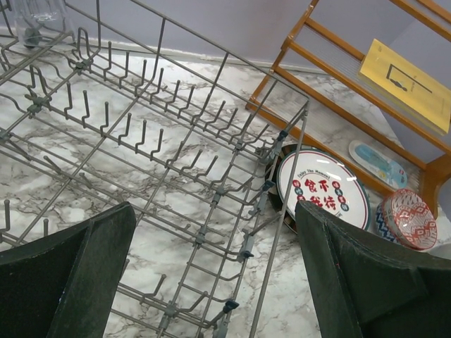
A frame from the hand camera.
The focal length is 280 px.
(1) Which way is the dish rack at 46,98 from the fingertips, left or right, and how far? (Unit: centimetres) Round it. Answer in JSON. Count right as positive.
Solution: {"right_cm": -27}
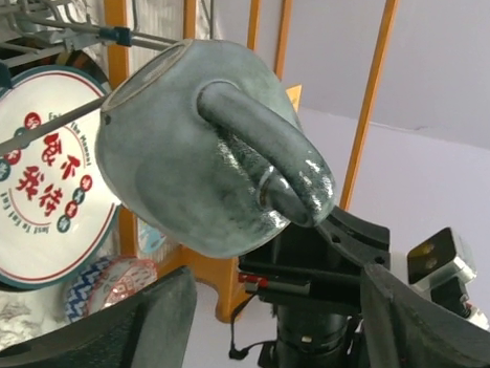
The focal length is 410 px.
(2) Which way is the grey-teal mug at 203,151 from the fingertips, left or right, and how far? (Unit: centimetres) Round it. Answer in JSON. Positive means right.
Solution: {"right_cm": -3}
